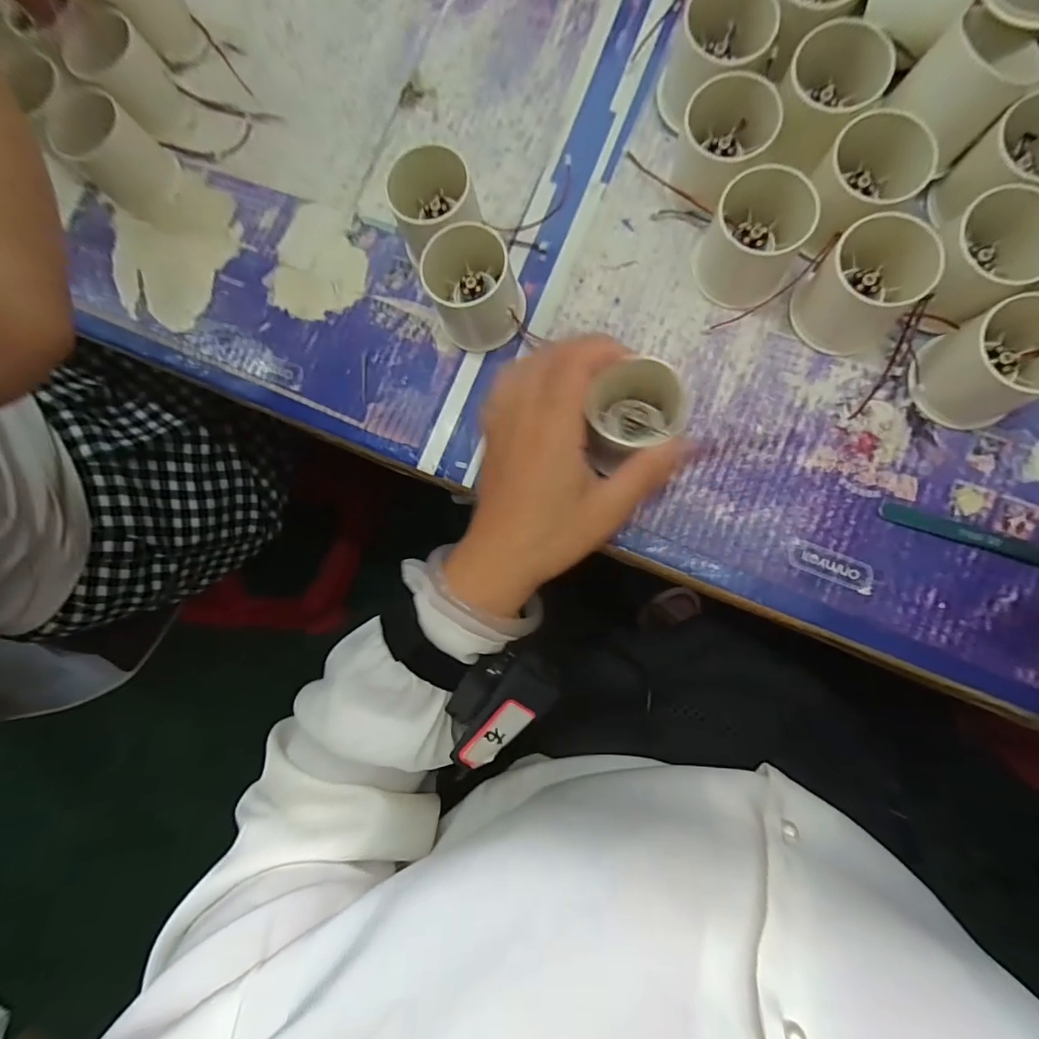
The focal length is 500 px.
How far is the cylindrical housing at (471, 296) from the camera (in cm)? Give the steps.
Endpoints: (444, 227), (503, 345)
Actual size: about 8.1 cm
Size in the image = sqrt((503 - 444)^2 + (345 - 227)^2) = 132 px
Distance = focal length * actual size / size in the image = 500 * 8.1 / 132 = 30.7 cm
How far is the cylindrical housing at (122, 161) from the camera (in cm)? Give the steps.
Endpoints: (57, 99), (169, 204)
Actual size: about 10.4 cm
Size in the image = sqrt((169 - 57)^2 + (204 - 99)^2) = 154 px
Distance = focal length * actual size / size in the image = 500 * 10.4 / 154 = 33.8 cm
